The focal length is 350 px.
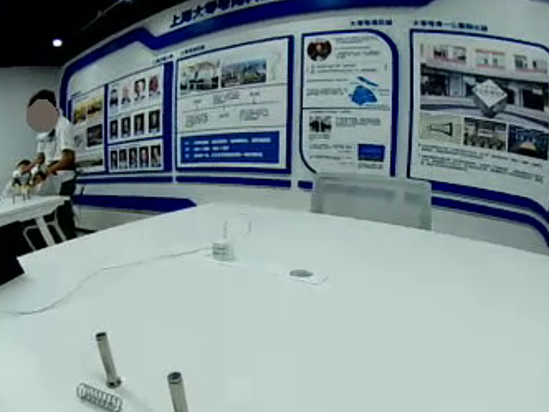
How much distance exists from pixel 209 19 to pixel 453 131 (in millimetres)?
2205

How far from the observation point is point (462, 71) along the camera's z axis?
185.7 cm

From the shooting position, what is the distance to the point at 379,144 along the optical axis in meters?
2.213

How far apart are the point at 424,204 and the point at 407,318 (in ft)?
2.658

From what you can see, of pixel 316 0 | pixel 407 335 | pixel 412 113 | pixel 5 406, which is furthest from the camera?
pixel 316 0

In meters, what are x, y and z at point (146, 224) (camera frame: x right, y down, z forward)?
(-0.405, 0.045, 1.054)

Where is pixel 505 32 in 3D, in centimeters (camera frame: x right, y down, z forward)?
(140.1, -120.8, 165.7)

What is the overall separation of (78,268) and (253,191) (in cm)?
217.6

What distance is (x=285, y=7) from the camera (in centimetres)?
240.4

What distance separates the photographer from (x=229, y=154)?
2851 millimetres

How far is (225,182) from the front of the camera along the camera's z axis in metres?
2.917

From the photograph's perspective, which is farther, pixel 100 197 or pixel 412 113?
pixel 100 197

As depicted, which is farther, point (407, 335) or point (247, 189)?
point (247, 189)

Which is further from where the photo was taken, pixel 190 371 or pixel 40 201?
pixel 40 201

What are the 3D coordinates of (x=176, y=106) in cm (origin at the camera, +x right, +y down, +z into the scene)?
(-89.7, -95.4, 307.3)

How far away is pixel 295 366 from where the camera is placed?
334 millimetres

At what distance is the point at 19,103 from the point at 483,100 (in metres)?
5.109

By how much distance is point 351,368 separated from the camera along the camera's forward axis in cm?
32.9

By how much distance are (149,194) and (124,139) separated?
2.339 ft

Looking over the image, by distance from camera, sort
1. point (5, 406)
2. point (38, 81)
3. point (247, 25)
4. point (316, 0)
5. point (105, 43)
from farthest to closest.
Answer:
point (38, 81) → point (105, 43) → point (247, 25) → point (316, 0) → point (5, 406)

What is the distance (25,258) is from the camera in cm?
72.1

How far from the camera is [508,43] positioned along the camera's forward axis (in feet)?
5.449

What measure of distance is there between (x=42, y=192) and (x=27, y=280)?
2262 mm
